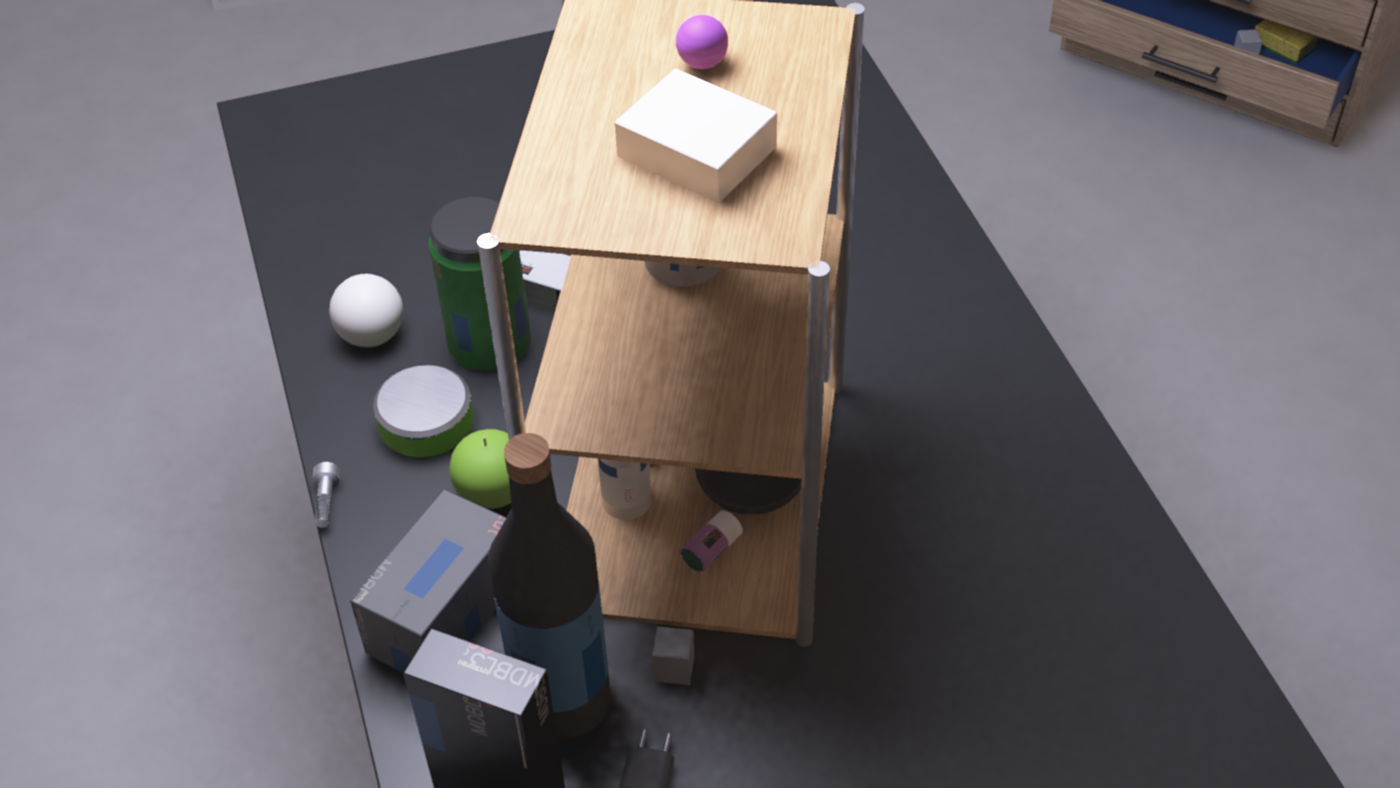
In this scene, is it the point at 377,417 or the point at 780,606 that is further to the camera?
the point at 377,417

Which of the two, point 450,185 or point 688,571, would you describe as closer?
point 688,571

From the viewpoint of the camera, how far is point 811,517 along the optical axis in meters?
1.29

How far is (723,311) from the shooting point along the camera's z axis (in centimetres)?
137.8

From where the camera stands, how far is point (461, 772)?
1.28 meters

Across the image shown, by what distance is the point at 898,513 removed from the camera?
4.946 ft

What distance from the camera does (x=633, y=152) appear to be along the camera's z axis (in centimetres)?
117.8

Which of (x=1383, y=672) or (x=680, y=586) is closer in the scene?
(x=680, y=586)

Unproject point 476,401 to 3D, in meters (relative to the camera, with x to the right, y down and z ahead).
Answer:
(-0.201, 0.007, 1.603)

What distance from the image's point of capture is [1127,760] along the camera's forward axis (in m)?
1.34

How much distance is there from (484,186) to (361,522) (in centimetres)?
43.3

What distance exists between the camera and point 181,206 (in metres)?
2.96

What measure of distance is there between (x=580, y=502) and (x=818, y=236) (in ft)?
1.51

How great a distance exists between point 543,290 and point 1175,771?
70.7 centimetres

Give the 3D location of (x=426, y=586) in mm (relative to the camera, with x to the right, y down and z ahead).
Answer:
(-212, 149, 1376)

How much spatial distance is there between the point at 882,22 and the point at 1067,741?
2117mm

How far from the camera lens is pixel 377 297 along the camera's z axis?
1608 millimetres
